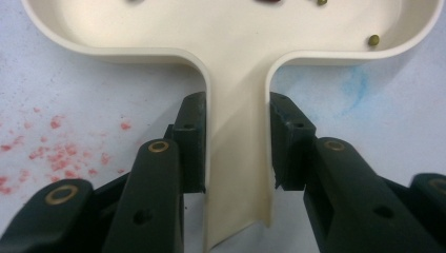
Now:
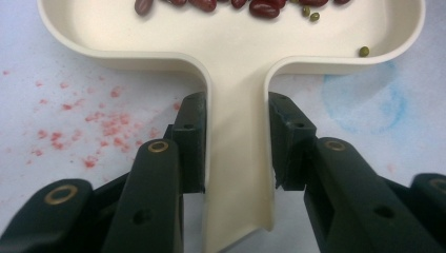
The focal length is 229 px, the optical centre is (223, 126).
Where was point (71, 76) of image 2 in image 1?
[2, 113]
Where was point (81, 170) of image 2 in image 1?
hidden
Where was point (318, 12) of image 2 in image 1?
out of view
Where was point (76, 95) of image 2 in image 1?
[13, 133]
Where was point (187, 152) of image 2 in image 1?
on the gripper
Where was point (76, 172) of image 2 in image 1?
hidden
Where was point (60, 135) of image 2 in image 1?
[6, 178]
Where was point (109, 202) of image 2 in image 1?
on the gripper
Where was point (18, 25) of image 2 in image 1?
out of view
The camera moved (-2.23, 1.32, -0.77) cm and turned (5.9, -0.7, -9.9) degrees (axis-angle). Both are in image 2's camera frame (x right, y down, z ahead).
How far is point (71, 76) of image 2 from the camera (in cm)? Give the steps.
Match in image 1: (2, 113)
Lens distortion: small
Without the rotation = (2, 113) rotated by (-5.9, 0.7, 9.9) degrees = (13, 100)
Shift in x = 13 - 71 = -58 px
Pixels from centre = 13 - 223 = -210 px
Depth = (focal length * move right - pixels from centre * move ahead) / shift = (229 * (-2.23) - (-210) * (-0.77)) / (-58) = (-510.67 - 161.7) / (-58) = -672.37 / (-58) = 11.6 cm
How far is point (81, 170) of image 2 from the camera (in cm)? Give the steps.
Match in image 1: hidden, so can't triangulate
Depth: about 11.0 cm
